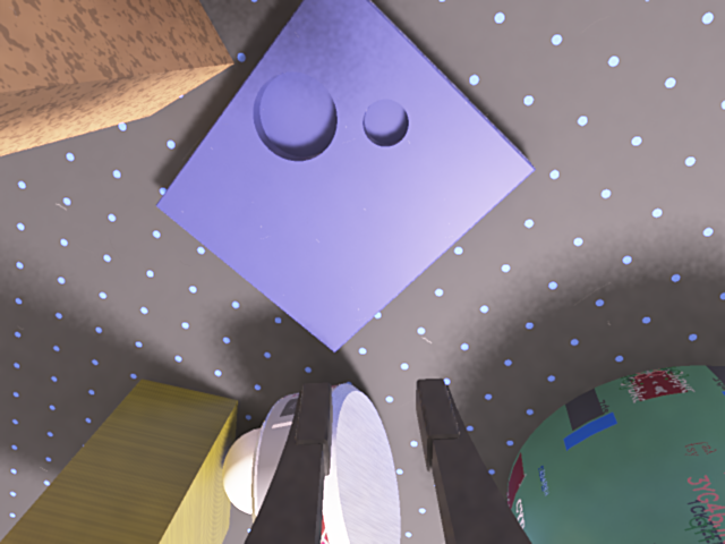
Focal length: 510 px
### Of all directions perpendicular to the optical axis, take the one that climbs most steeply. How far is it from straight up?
approx. 64 deg

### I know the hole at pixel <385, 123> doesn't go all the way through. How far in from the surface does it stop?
approx. 0.006 meters

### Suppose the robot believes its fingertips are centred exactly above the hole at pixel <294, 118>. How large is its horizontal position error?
approx. 0.059 meters

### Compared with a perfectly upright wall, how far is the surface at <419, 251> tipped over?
approx. 90 deg

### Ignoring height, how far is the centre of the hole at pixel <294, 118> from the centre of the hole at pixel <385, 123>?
approx. 0.033 meters

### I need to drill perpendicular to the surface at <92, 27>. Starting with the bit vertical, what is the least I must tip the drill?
approx. 90 deg

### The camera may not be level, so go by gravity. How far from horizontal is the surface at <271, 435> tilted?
approx. 75 deg

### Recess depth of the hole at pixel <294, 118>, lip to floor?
approx. 0.008 meters

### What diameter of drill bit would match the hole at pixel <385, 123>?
approx. 0.016 meters

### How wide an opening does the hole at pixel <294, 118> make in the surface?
approx. 0.031 meters

